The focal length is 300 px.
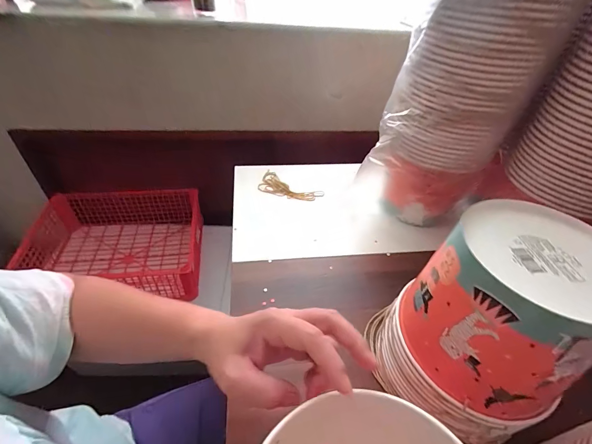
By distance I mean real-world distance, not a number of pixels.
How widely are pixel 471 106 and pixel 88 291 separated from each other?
0.520 m

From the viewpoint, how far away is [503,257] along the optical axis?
0.243 m

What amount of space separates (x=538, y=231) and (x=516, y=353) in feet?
0.372

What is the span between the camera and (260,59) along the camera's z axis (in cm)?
90.8

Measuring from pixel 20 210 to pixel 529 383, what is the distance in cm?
125.4

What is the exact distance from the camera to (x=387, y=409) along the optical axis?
8.53 inches

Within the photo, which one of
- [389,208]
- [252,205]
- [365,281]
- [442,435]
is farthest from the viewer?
[252,205]

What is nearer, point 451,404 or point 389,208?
point 451,404

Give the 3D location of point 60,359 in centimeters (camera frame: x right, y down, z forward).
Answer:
(-21.6, 12.6, 27.8)

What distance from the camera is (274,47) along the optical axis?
83.8 cm

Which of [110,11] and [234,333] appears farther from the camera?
[110,11]

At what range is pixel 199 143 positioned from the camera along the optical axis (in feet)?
2.852

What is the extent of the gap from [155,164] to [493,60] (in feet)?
2.837

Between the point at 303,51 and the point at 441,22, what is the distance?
551mm

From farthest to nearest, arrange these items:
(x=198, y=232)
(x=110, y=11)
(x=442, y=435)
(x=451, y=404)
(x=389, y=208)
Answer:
(x=198, y=232) > (x=110, y=11) > (x=389, y=208) > (x=451, y=404) > (x=442, y=435)

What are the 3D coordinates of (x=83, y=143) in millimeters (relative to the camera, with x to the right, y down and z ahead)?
(-597, -221, 849)

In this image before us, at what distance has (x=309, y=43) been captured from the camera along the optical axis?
80.5 centimetres

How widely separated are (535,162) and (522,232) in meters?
0.237

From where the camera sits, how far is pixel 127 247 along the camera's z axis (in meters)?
1.001

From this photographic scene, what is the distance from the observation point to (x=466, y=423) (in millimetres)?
276

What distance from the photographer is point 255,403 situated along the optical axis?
0.220m

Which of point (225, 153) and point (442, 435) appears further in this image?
point (225, 153)

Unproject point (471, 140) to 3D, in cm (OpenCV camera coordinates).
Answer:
(25.4, -11.7, 43.7)
